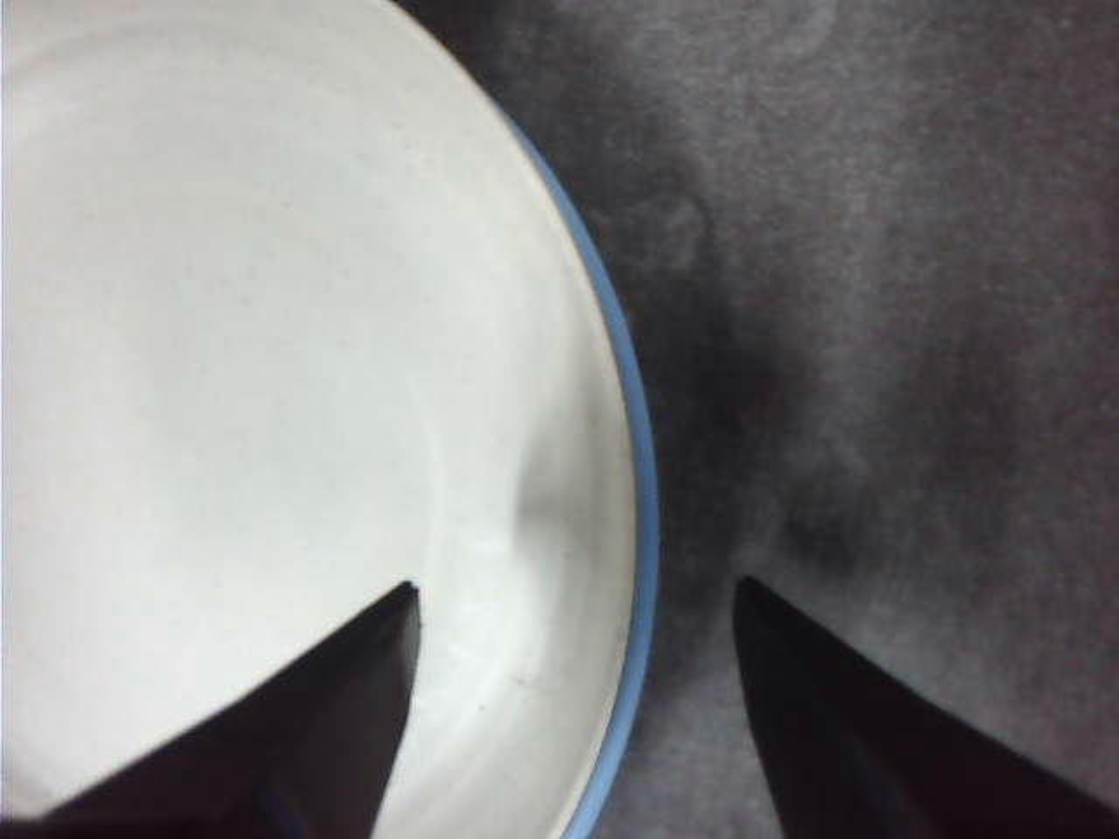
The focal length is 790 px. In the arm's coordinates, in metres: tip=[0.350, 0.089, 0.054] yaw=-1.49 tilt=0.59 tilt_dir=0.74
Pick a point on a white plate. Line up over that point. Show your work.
White plate: at (312, 376)
Spot straight below the gripper: (595, 600)
Gap right in the image: about -0.066 m
Gap up in the image: about 0.040 m
Image right, in the arm's axes = (cos(yaw), sin(yaw)) = (cos(-1.49), sin(-1.49)) = (0.081, -0.997)
Image up, in the arm's axes = (-sin(yaw), cos(yaw)) = (0.997, 0.081)
Move = gap right * image right + gap up * image up = -0.066 * (0.081, -0.997) + 0.040 * (0.997, 0.081) = (0.035, 0.069) m
Target = tip + move = (0.350, 0.089) + (0.035, 0.069) = (0.385, 0.158) m
Distance to move = sqrt(0.035^2 + 0.069^2) = 0.077 m
Lined up already (within 0.02 m)? 0.077 >= 0.02, so no
